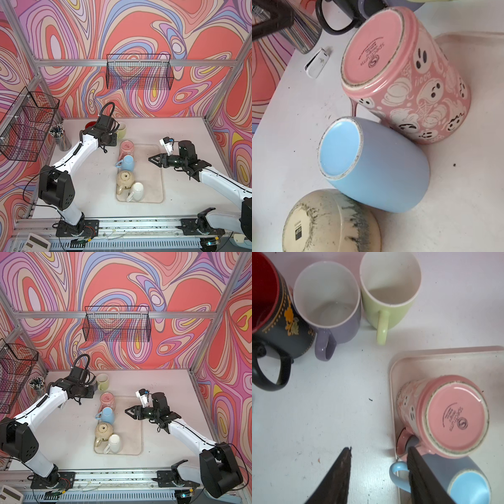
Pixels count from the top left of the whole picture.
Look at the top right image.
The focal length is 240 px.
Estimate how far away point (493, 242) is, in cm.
20.2
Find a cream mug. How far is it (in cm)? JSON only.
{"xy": [330, 240], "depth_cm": 22.8}
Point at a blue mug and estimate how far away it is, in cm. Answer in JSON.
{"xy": [375, 166], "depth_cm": 21.1}
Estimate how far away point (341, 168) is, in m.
0.213
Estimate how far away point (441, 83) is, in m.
0.217
